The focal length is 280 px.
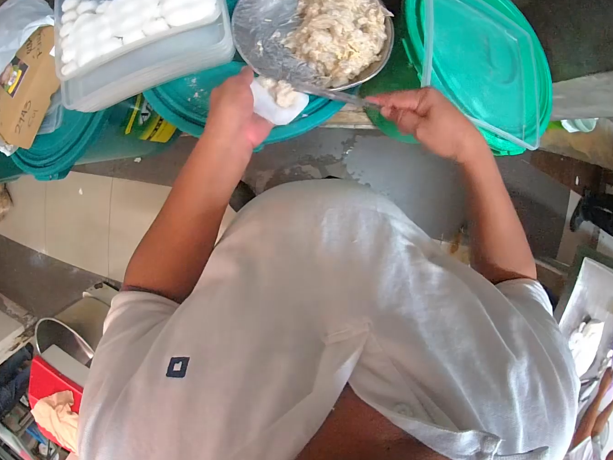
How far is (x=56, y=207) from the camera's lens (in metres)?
1.290

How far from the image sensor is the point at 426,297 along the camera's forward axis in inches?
8.00

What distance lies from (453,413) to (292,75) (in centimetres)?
46.7

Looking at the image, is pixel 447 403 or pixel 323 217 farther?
pixel 323 217

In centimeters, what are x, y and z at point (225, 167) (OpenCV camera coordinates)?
(-8.9, -7.0, 29.8)

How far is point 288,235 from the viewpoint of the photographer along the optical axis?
0.261 meters

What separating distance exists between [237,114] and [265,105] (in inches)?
3.07

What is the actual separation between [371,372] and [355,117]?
3.106 ft

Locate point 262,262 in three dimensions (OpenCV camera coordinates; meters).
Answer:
(-0.037, 0.028, 0.237)

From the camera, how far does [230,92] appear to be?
280 mm

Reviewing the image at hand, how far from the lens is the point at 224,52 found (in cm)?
35.2

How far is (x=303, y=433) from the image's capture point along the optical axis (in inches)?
4.58

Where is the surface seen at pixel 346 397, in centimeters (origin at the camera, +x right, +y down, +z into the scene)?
(2.7, 10.2, 14.9)

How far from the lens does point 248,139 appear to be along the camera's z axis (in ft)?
1.000

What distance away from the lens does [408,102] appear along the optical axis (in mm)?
294

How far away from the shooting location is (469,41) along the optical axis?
1.357ft

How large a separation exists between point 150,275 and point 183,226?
7.1 centimetres

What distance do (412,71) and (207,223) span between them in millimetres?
454

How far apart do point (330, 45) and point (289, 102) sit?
0.125 meters
